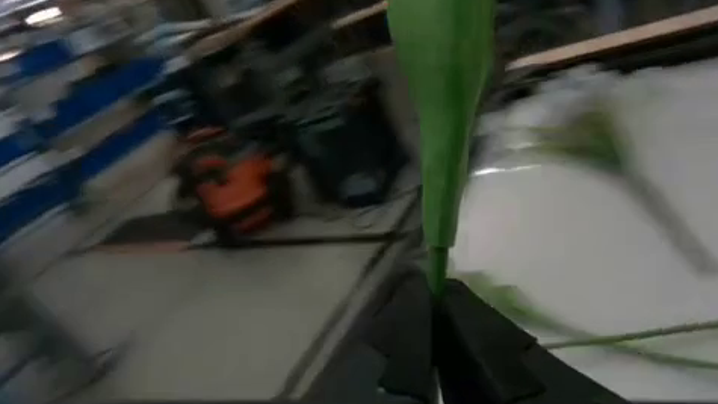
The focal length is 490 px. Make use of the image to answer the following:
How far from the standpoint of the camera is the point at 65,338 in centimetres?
249.7

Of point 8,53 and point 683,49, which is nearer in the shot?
point 683,49

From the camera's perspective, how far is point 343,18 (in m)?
3.33

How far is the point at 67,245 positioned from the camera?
14.518ft

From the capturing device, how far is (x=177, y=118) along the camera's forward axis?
4.10 m

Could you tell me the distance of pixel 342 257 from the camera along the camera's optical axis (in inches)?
92.39

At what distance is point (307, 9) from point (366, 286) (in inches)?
104.07

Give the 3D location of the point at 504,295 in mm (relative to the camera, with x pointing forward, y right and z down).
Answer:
(383, 117, 75)

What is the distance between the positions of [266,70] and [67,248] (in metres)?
2.42

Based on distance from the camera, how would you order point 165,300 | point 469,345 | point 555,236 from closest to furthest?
point 469,345 → point 555,236 → point 165,300

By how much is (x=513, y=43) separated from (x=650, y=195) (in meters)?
3.65

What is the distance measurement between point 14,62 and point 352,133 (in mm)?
3353

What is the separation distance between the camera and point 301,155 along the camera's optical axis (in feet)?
9.02

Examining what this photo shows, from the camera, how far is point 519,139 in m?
0.59

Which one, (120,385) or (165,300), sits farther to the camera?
(165,300)

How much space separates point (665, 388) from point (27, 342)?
286.0 cm

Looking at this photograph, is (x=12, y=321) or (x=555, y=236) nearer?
(x=555, y=236)

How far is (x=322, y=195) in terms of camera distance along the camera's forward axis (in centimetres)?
290.5

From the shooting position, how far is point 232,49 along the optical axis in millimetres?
3757

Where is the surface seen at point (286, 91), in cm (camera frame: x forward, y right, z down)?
(383.6, -54.6, -84.2)

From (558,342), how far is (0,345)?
286.0 cm

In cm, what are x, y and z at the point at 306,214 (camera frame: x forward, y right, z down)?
(295.9, -30.9, 7.4)

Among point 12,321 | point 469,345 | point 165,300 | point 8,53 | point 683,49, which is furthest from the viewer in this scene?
point 8,53
